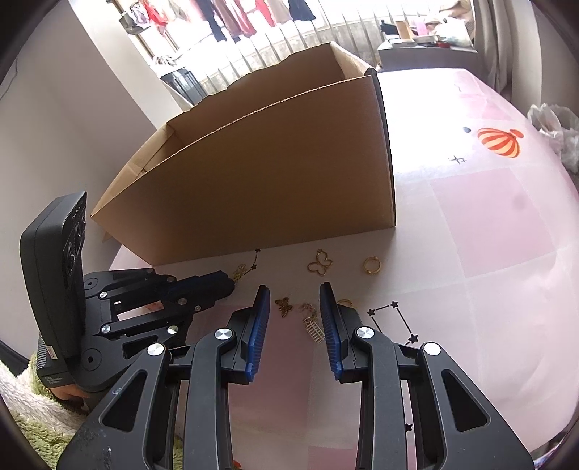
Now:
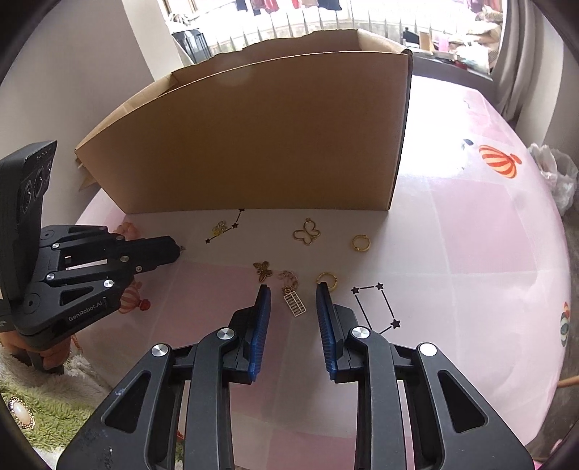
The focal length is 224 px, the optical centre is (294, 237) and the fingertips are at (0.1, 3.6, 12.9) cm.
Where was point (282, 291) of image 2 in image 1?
[303, 322]
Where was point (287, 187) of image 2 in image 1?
[293, 225]
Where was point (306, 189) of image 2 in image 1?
[310, 224]
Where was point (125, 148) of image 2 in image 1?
[137, 210]
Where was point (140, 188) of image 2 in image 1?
[161, 242]
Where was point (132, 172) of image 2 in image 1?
[149, 229]
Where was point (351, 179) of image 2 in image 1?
[349, 206]
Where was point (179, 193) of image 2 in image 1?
[198, 243]
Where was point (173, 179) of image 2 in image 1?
[188, 232]
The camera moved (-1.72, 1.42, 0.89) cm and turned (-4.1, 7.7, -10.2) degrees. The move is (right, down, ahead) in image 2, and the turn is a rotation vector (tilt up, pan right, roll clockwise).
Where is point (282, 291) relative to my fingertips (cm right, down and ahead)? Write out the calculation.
In image 1: (303, 322)
Lens distortion: small
With the camera's turn undone = (303, 322) rotated by (4.1, -7.7, 10.2) degrees = (260, 302)
Parallax in x = 260 − 282 = -22 px
Pixels from centre = 260 − 294 = -34 px
Depth = (focal length × move right − pixels from centre × move ahead) / parallax = (224 × (-1.72) − (-34) × 0.89) / (-22) = (-385.28 − (-30.26)) / (-22) = -355.02 / (-22) = 16.1 cm
Right of the camera = (x − centre x) × depth / focal length = (282 − 294) × 16.1 / 224 = -0.9 cm
Down from the camera = (y − centre y) × depth / focal length = (291 − 237) × 16.1 / 224 = 3.9 cm
Offset = (right, down, depth) − fingertips = (-0.9, 3.9, 16.1) − (0.1, 3.6, 12.9) = (-1.0, 0.3, 3.2) cm
Between the fingers? no
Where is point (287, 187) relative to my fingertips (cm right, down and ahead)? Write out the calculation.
In image 1: (293, 225)
Lens distortion: small
With the camera's turn undone = (293, 225) rotated by (4.1, -7.7, 10.2) degrees = (266, 206)
Parallax in x = 266 − 287 = -21 px
Pixels from centre = 266 − 294 = -28 px
Depth = (focal length × move right − pixels from centre × move ahead) / parallax = (224 × (-1.72) − (-28) × 0.89) / (-21) = (-385.28 − (-24.92)) / (-21) = -360.36 / (-21) = 17.2 cm
Right of the camera = (x − centre x) × depth / focal length = (287 − 294) × 17.2 / 224 = -0.5 cm
Down from the camera = (y − centre y) × depth / focal length = (187 − 237) × 17.2 / 224 = -3.8 cm
Offset = (right, down, depth) − fingertips = (-0.5, -3.8, 17.2) − (0.1, 3.6, 12.9) = (-0.6, -7.4, 4.3) cm
Between the fingers? no
